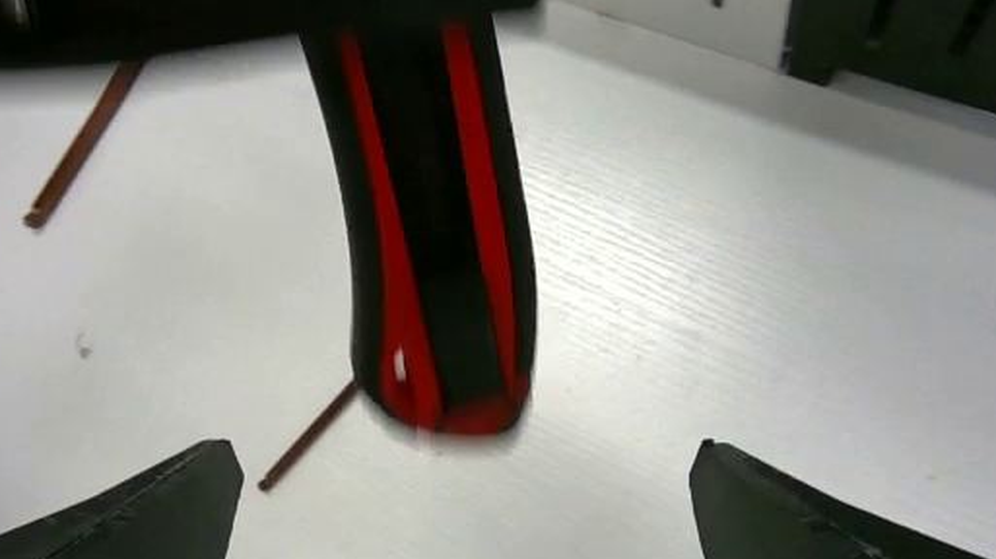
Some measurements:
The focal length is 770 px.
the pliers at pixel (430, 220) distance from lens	0.143 metres.
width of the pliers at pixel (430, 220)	0.035 metres.
